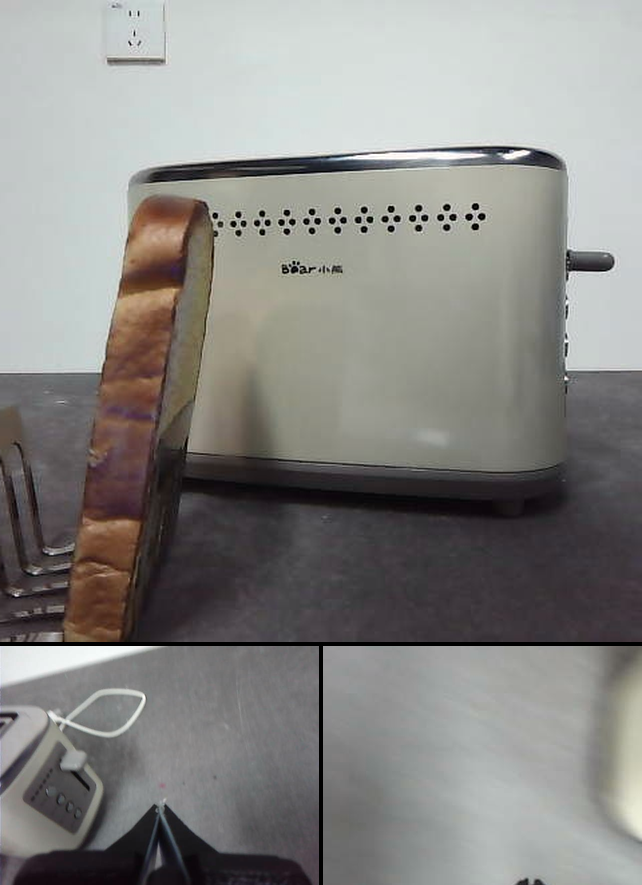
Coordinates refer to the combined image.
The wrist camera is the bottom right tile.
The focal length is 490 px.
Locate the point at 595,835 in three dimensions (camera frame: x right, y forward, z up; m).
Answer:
(0.082, 0.347, -0.050)

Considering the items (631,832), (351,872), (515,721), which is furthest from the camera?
(515,721)

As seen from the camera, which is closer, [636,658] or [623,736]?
[623,736]

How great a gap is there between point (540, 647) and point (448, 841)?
18.5cm

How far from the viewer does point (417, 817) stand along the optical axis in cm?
32.0

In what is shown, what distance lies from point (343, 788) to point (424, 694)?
9.2cm

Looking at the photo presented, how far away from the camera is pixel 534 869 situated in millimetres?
325

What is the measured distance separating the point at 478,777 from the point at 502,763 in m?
0.022

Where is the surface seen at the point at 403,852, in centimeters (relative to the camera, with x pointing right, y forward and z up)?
(-4.9, 30.8, -5.4)

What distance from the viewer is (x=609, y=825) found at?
1.159ft

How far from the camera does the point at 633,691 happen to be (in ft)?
1.171

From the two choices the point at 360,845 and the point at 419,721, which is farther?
the point at 419,721

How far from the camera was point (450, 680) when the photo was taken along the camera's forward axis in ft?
1.217

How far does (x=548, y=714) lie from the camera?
382mm

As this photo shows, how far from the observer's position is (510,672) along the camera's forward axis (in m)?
0.389

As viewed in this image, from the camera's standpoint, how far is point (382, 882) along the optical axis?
29.8 centimetres

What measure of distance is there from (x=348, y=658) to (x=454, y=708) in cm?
7.9

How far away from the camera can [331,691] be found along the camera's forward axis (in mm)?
342

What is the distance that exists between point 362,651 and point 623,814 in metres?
0.217

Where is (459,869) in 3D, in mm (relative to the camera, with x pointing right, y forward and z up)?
(-15, 312, -67)

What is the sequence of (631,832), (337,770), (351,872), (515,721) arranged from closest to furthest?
(351,872), (337,770), (631,832), (515,721)

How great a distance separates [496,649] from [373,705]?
11.0 centimetres

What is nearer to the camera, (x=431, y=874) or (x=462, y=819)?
(x=431, y=874)
